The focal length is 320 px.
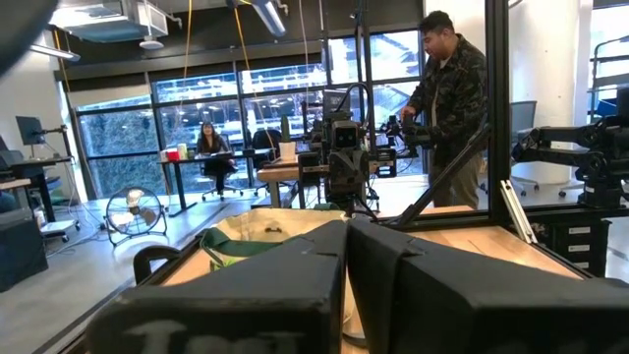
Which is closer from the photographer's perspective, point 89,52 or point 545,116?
point 545,116

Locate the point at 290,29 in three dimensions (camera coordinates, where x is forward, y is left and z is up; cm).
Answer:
(447.6, 37.0, 213.1)

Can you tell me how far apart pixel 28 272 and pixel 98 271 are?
61.7 cm

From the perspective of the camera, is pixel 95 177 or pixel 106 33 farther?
pixel 95 177

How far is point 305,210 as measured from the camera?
0.49 metres

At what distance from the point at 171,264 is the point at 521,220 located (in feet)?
2.47

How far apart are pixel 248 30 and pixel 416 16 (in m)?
2.33

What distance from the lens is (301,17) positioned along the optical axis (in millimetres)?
4396

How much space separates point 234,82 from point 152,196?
196.0 cm

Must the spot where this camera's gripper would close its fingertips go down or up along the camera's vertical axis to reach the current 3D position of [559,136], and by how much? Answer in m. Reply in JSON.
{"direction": "up", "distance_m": 0.133}

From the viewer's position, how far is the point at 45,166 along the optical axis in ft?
12.89

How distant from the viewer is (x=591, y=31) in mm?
3603

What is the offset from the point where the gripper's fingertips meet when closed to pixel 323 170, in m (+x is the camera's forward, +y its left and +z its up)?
(0.506, -0.004, 0.037)

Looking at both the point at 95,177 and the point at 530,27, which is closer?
the point at 530,27

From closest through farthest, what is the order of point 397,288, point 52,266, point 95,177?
1. point 397,288
2. point 52,266
3. point 95,177

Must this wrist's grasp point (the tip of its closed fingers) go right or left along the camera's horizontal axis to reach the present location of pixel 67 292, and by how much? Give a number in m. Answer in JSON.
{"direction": "left", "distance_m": 1.989}

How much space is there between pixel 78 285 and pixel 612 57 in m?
6.00

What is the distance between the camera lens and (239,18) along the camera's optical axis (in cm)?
451.9

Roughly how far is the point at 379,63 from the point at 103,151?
4.35m

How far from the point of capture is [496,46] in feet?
2.25

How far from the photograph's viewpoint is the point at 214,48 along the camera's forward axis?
4588mm

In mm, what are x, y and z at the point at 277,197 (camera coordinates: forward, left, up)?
(2179, 266, -117)

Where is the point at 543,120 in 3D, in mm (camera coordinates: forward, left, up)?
(3733, -2695, 705)

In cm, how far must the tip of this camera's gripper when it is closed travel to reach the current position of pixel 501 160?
74.4

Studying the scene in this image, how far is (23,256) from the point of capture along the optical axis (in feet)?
9.24

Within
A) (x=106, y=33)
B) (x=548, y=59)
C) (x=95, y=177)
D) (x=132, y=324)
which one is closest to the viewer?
(x=132, y=324)

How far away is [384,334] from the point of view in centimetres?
6.5
